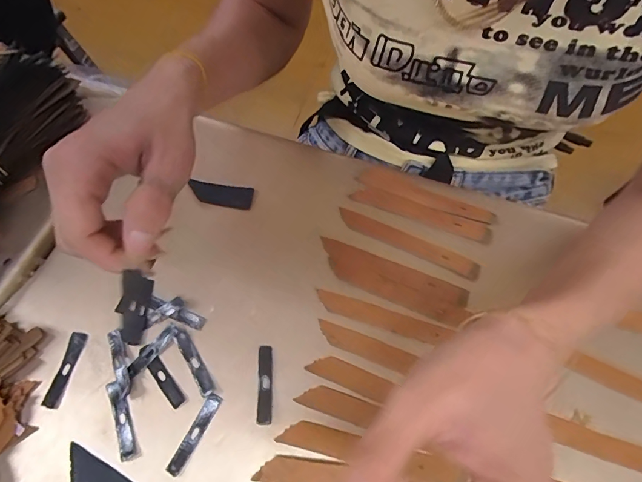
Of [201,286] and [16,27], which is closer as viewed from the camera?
[201,286]

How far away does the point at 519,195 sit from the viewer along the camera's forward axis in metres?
0.42

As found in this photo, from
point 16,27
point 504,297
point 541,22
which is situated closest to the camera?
point 541,22

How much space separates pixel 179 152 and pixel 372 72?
0.14m

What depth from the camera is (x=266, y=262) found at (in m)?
0.33

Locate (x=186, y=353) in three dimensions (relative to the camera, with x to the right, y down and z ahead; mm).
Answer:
(-102, 85, 294)

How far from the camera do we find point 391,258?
1.096 ft

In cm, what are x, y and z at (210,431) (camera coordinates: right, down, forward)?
(-7.7, 13.2, 27.0)

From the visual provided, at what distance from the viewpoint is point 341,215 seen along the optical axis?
0.35m

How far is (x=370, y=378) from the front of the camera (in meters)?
0.28

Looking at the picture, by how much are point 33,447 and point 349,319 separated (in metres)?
0.24

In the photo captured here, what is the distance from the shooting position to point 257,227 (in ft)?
1.14

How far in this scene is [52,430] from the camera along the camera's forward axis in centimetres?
27.2

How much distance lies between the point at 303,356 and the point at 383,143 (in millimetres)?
237

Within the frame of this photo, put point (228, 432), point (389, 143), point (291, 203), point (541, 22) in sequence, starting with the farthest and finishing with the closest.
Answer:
point (389, 143) > point (291, 203) > point (228, 432) > point (541, 22)

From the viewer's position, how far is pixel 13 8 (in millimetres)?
713

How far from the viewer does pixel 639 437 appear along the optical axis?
272mm

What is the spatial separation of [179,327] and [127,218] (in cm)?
12.7

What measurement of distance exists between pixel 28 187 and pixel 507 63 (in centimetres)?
40.1

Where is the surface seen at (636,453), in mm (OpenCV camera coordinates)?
(216, 146, 267)

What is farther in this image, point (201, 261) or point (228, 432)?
point (201, 261)

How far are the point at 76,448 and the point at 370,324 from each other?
0.22m

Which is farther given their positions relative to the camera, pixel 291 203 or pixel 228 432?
pixel 291 203
